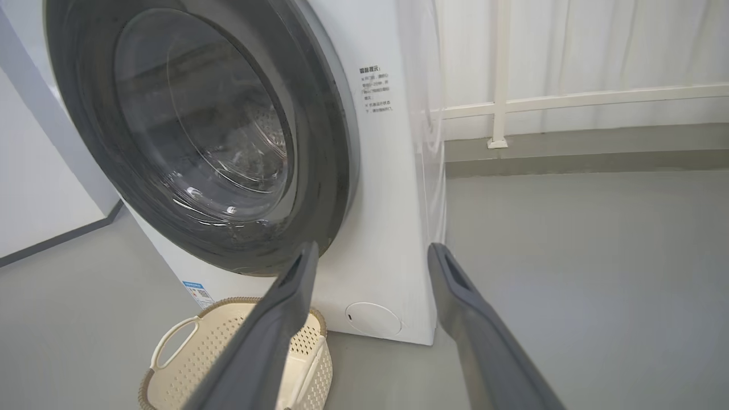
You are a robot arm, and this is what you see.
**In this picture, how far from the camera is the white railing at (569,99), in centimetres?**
Its depth is about 87.8 centimetres.

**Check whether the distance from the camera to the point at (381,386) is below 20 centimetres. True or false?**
False

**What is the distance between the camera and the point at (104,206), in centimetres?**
About 132.2 centimetres from the camera.

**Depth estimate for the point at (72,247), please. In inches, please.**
Close to 46.9 inches.

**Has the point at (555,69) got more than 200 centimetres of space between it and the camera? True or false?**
False

